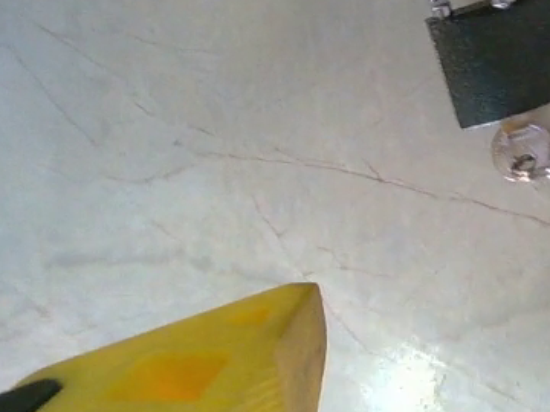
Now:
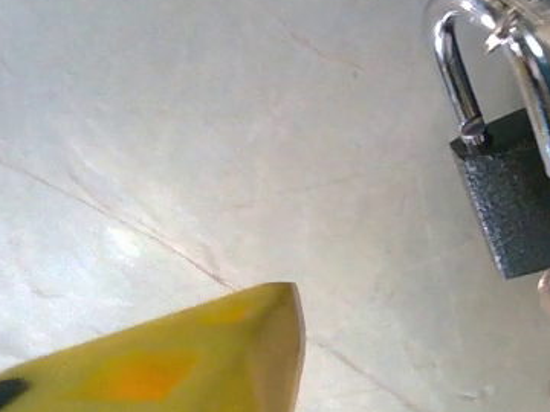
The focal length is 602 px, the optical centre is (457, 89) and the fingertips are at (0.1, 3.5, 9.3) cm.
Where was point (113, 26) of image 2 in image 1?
[267, 42]
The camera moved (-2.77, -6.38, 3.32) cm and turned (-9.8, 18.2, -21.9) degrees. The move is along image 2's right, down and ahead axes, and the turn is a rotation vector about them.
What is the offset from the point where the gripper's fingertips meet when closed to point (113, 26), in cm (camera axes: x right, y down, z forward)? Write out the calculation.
In image 1: (267, 42)
Lens distortion: small
With the camera's turn undone = (267, 42) rotated by (9.8, -18.2, 21.9) degrees = (78, -204)
Shift in y = -204 − 26 = -230 px
Pixels from centre = -204 − 89 = -293 px
Depth = (focal length × move down − pixels from centre × move ahead) / shift = (602 × (-6.38) − (-293) × 3.32) / (-230) = (-3840.76 − (-972.76)) / (-230) = -2868 / (-230) = 12.5 cm
Right of the camera = (x − centre x) × depth / focal length = (113 − 457) × 12.5 / 602 = -7.1 cm
Down from the camera = (y − centre y) × depth / focal length = (26 − 89) × 12.5 / 602 = -1.3 cm
Offset = (right, down, depth) − fingertips = (-7.1, -1.3, 12.5) − (0.1, 3.5, 9.3) = (-7.2, -4.8, 3.2) cm
Would the fingertips close on that exact spot? no
